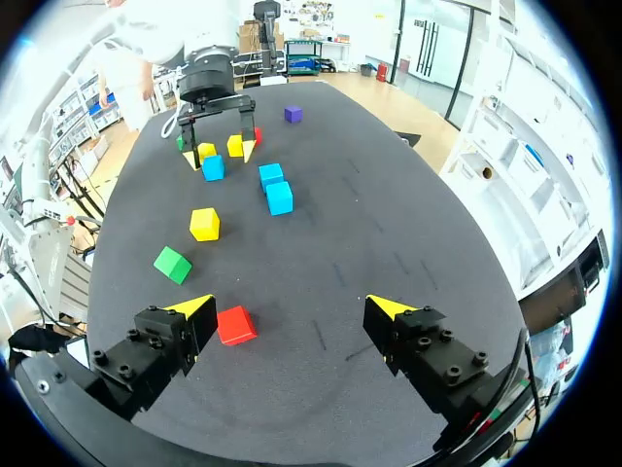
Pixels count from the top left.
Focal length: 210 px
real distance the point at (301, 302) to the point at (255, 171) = 22.2 centimetres
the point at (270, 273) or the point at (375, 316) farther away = the point at (270, 273)
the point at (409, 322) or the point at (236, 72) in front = the point at (409, 322)
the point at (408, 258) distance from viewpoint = 24.0 centimetres
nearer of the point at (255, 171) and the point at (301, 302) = the point at (301, 302)
